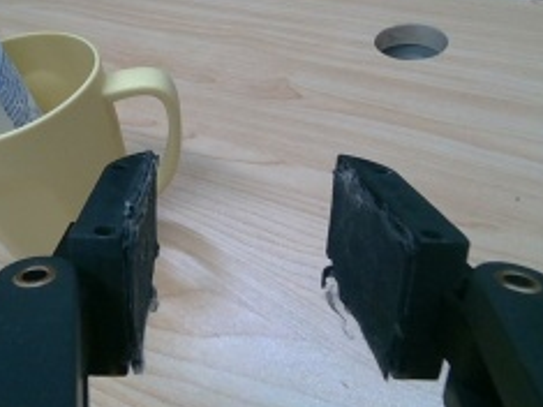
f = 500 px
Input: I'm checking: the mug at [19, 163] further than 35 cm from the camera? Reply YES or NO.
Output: NO
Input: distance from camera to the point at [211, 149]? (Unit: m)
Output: Depth: 0.312 m.
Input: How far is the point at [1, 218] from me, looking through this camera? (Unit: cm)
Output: It's about 20.7 cm away.
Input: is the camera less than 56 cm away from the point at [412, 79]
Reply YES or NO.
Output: YES
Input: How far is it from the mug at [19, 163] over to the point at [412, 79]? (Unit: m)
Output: Straight line: 0.256 m.
